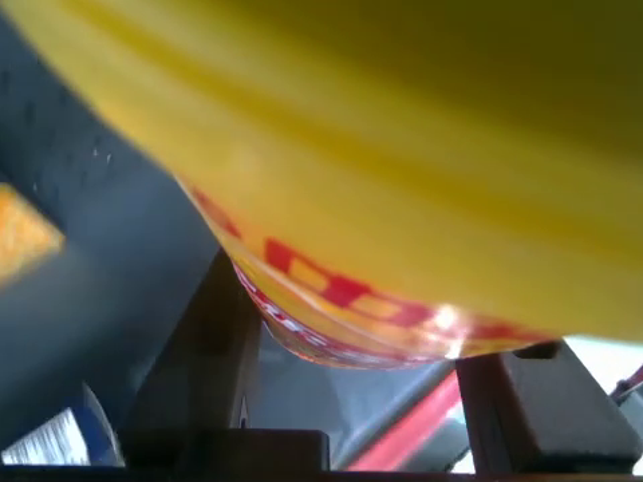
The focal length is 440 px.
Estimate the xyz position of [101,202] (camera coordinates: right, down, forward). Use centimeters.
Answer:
(-17.6, -3.1, 34.5)

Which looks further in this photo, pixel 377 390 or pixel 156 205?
pixel 156 205

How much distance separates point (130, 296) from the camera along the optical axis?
31.2cm

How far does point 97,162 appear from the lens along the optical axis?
1.130 ft

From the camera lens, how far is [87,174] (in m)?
0.34

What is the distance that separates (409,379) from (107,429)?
18.7 cm

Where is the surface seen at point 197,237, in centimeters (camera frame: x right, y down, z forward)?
(-9.5, -0.3, 33.5)

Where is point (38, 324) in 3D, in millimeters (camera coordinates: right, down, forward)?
(-192, 57, 290)

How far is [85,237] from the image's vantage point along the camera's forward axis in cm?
33.1

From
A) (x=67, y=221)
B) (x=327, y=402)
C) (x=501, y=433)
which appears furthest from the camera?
(x=67, y=221)

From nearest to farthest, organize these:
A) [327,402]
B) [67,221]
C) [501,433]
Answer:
1. [501,433]
2. [327,402]
3. [67,221]

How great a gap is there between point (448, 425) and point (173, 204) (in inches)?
10.22

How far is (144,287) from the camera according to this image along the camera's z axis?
0.32m

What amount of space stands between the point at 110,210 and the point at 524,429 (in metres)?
0.34

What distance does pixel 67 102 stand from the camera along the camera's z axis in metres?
0.30

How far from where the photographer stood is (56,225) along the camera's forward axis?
32.5 cm

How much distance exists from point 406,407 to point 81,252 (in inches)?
10.28

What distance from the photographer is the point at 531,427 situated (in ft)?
0.23

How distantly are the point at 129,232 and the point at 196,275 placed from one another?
6.7 cm

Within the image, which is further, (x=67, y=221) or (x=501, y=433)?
(x=67, y=221)

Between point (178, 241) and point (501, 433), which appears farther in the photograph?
point (178, 241)

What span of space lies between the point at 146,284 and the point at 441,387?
0.22 meters

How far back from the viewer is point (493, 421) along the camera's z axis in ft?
0.26
